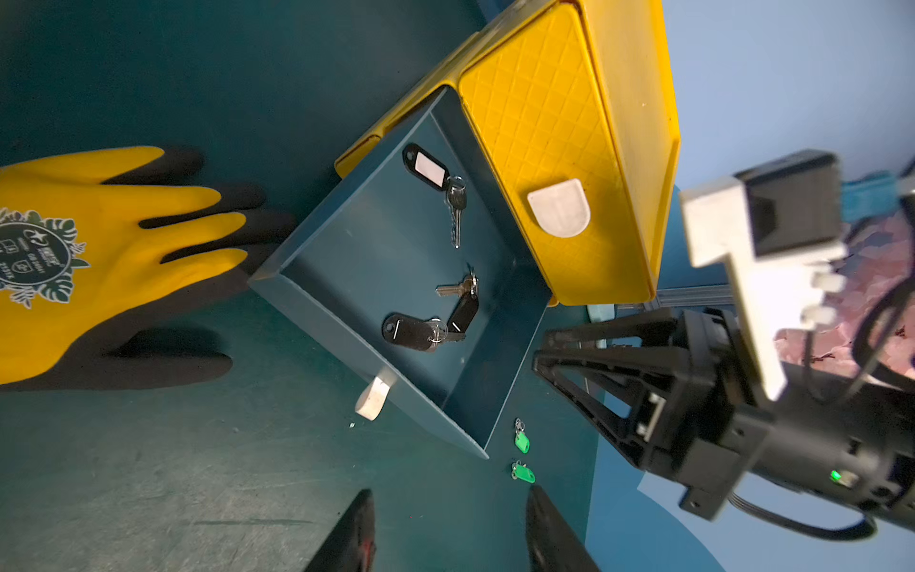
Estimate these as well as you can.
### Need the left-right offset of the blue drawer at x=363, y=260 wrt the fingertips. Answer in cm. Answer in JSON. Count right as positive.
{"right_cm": -5.8}

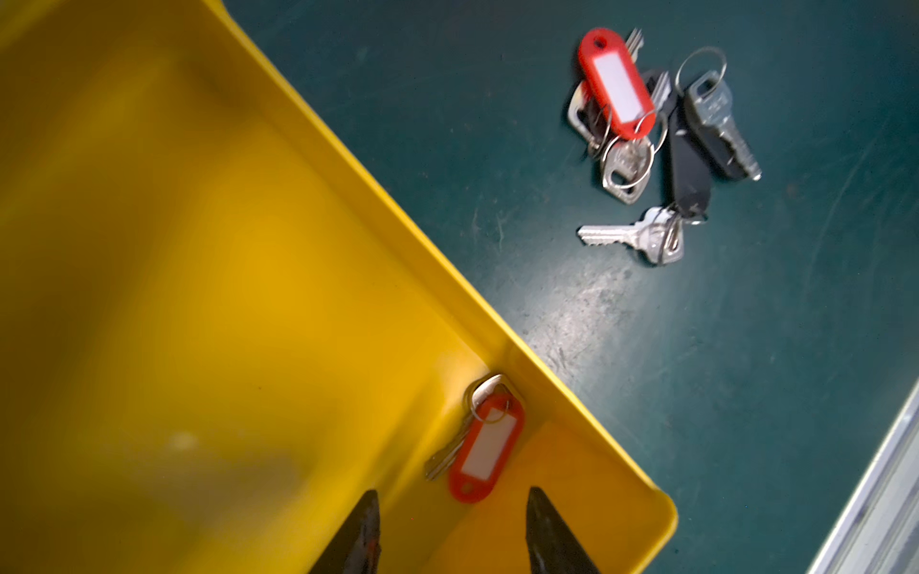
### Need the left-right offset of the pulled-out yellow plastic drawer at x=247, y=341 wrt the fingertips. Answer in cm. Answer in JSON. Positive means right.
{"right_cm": -8.0}

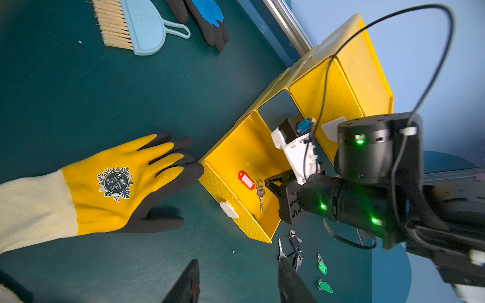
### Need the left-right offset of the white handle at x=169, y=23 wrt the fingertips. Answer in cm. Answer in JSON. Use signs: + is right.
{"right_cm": -13.1}

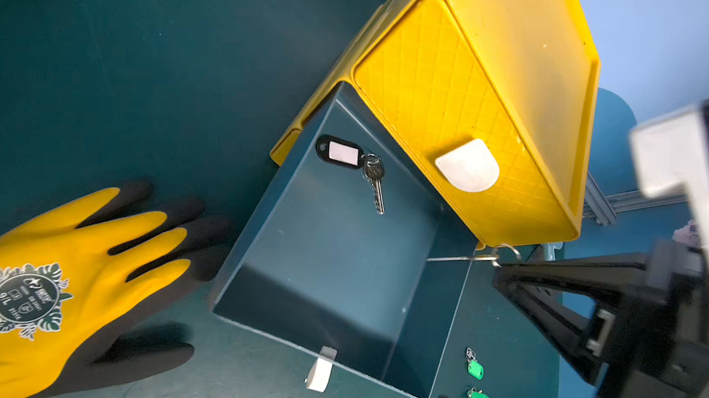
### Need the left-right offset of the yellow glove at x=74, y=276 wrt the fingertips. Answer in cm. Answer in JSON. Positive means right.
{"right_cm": -19.2}

